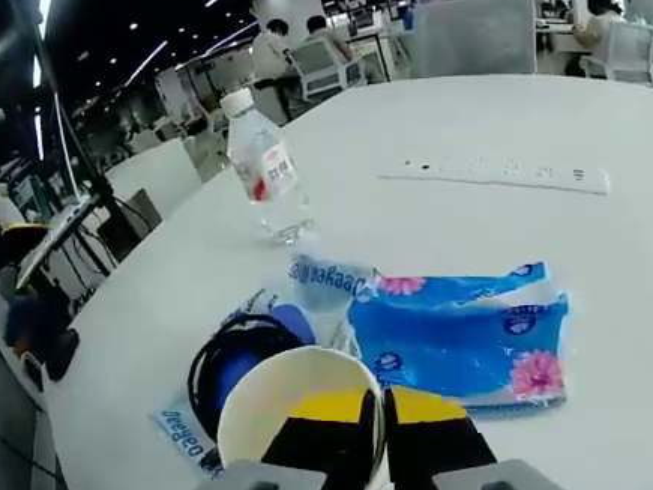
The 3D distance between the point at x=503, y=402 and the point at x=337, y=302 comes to 6.3 inches.
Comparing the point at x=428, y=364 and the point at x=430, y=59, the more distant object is the point at x=430, y=59.
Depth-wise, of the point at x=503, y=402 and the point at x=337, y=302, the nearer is the point at x=503, y=402.
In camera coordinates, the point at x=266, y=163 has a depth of 12.5 inches.
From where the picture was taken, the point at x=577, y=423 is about 4.9 inches away.
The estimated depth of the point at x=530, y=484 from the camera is 1.6 inches.
